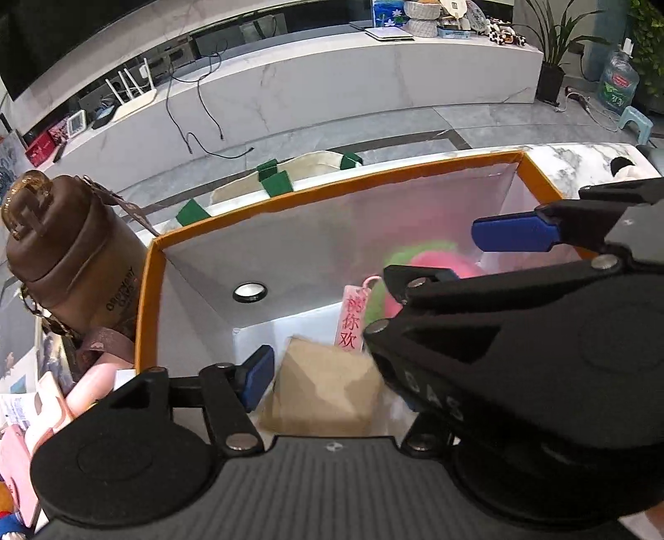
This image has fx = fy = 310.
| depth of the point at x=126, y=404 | 7.3 cm |
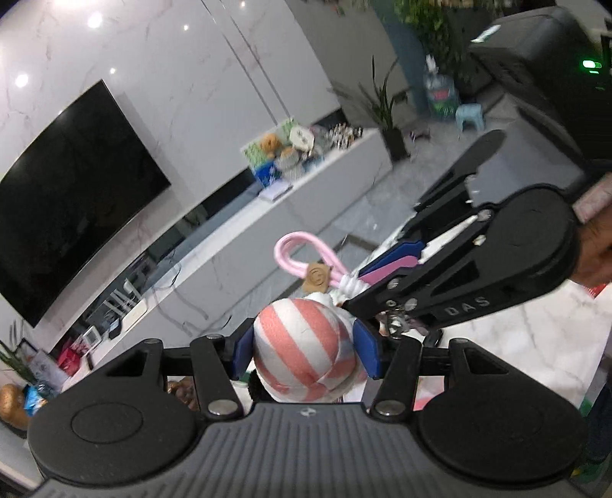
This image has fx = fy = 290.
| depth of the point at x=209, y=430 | 5.3 cm |
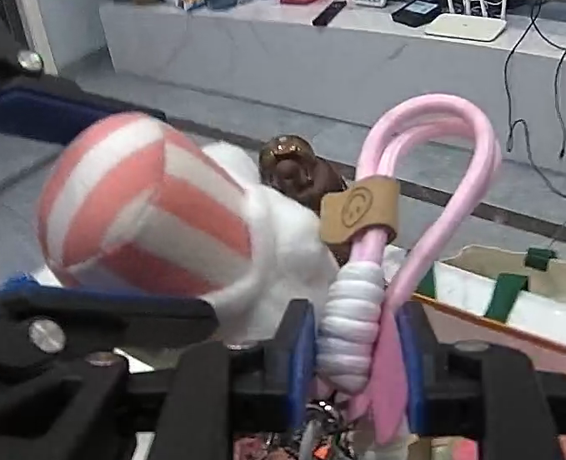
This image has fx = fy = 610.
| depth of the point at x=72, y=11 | 284.8 cm |
